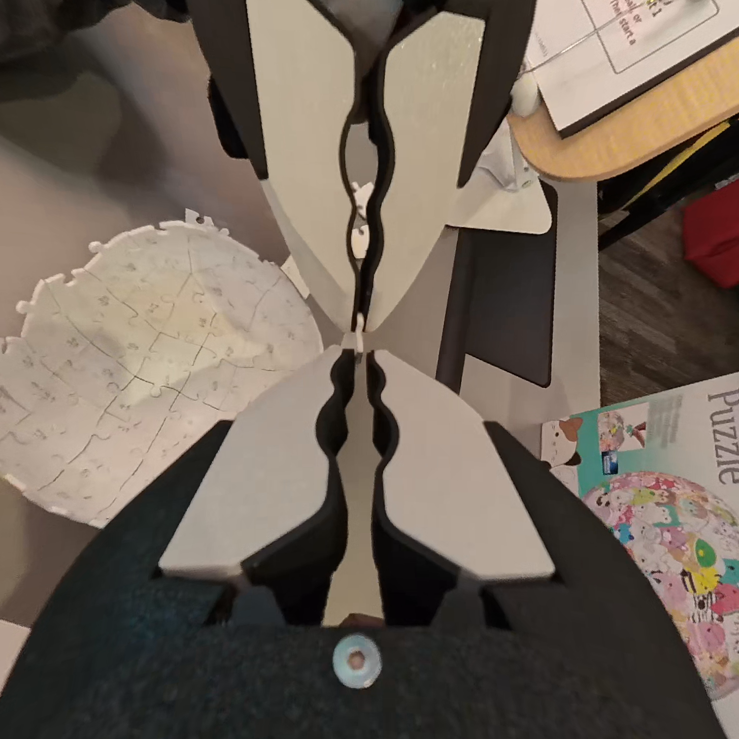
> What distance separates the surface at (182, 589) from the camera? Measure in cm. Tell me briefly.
5.8 cm or so.
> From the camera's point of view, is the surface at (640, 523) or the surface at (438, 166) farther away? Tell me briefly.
The surface at (640, 523) is the farther one.
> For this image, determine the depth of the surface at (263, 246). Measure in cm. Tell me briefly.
It's roughly 29.0 cm from the lens.
